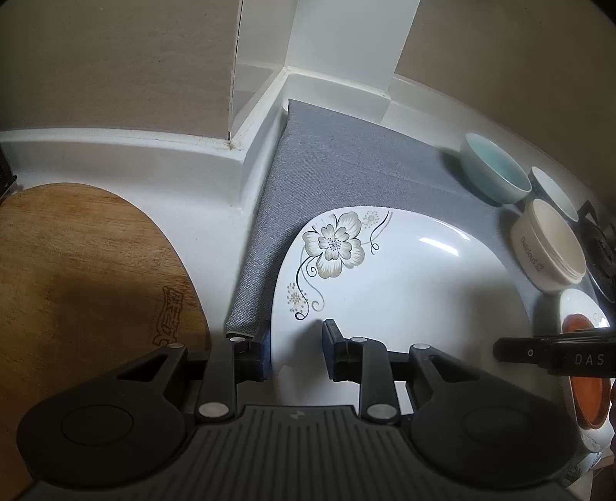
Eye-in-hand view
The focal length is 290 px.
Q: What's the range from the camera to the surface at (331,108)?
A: approx. 37 cm
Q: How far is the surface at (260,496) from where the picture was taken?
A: approx. 4 cm
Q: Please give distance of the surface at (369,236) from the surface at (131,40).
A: approx. 23 cm
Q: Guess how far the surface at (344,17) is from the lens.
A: approx. 27 cm
